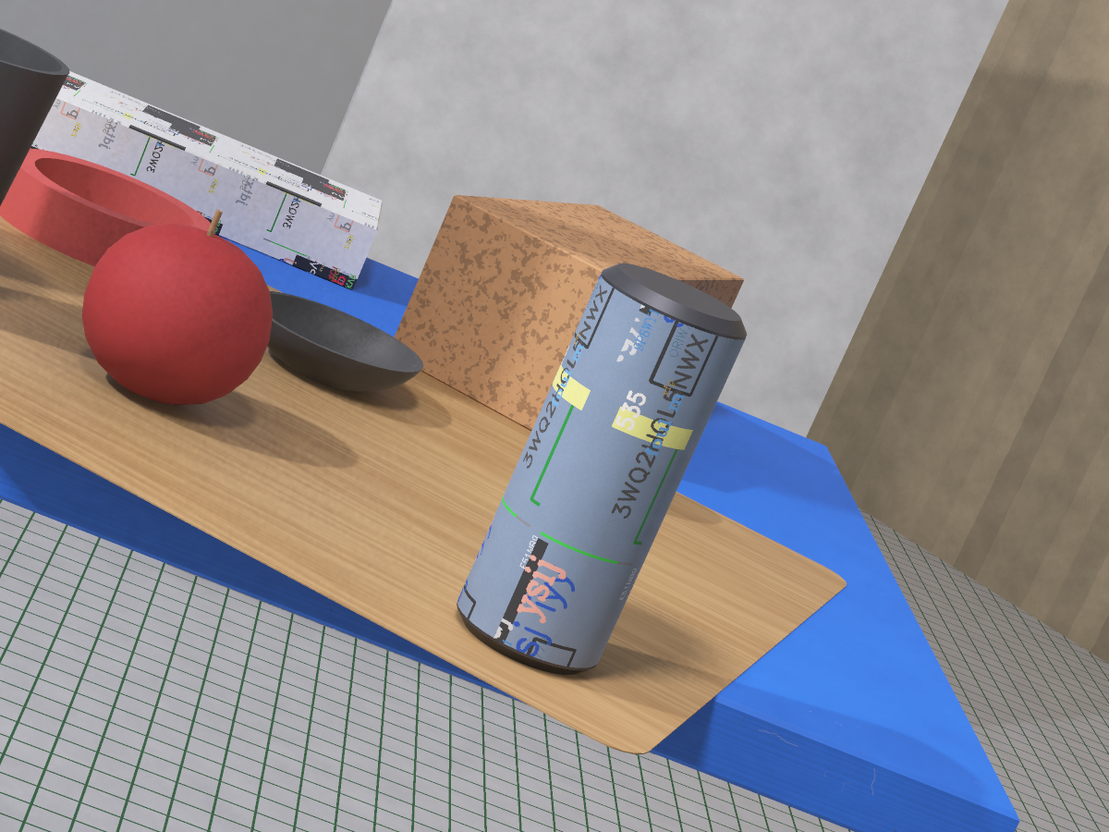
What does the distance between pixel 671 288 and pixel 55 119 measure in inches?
20.48

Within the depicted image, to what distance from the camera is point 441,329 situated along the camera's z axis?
3.991ft

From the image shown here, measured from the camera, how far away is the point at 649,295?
857 mm

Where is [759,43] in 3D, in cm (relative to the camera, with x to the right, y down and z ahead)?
(23.1, -42.0, 296.8)

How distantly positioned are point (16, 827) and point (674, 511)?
1.292 meters

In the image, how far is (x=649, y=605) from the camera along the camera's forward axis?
101.4 centimetres

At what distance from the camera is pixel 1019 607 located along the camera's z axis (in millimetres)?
4743

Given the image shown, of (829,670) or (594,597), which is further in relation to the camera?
(829,670)

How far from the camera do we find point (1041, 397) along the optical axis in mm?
4754

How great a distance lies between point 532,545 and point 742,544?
30.6 cm

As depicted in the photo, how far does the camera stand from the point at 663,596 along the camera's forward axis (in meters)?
1.034

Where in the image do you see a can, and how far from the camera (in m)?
(600,469), 0.866 m

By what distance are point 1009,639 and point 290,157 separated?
151.7cm

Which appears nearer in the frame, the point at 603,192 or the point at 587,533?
the point at 587,533

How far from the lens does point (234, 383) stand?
38.91 inches

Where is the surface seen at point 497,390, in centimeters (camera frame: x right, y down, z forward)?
(-2.6, -1.2, 120.6)

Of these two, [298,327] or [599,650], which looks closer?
[599,650]

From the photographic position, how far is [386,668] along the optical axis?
3077 mm
